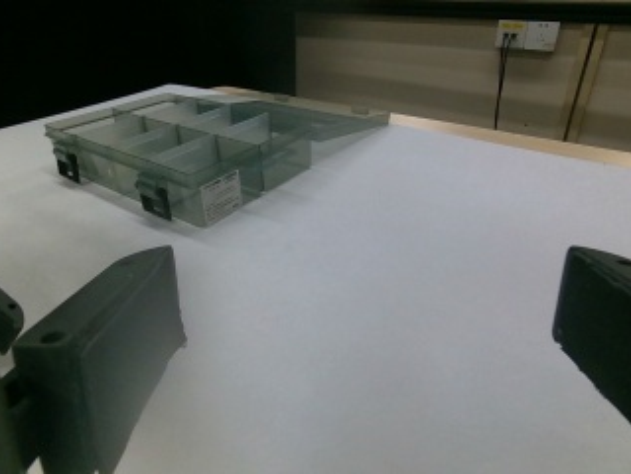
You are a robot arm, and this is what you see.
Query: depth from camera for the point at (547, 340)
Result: Close to 7.7 inches.
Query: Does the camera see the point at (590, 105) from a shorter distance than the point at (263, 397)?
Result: no
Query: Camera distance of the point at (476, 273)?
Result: I'd say 9.5 inches.
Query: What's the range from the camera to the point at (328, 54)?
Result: I'd say 65.4 inches.
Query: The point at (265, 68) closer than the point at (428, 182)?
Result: no
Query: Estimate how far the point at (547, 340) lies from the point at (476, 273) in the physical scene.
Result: About 2.2 inches apart.
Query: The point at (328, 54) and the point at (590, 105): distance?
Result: Straight line: 36.7 inches.
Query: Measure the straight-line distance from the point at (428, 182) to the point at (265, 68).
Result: That's roughly 46.0 inches.
